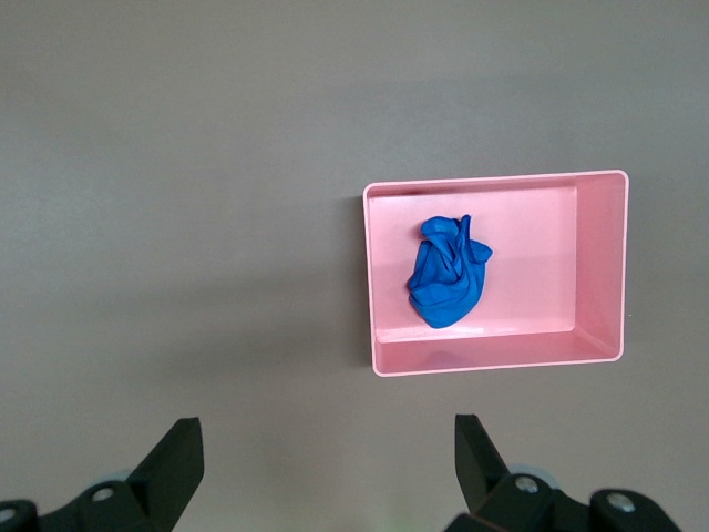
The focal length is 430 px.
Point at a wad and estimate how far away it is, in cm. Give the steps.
Pixel: (448, 277)
Endpoints: (436, 328), (461, 218)
Size in the image = sqrt((461 - 436)**2 + (328 - 218)**2) = 113 px
Physical size ~ 16.0 cm
Distance = focal length * physical size / size in the image = 430 * 16.0 / 113 = 60.9 cm
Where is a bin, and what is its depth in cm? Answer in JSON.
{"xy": [598, 266], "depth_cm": 58.1}
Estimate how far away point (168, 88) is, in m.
0.579
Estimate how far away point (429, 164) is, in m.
0.600
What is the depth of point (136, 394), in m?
0.645
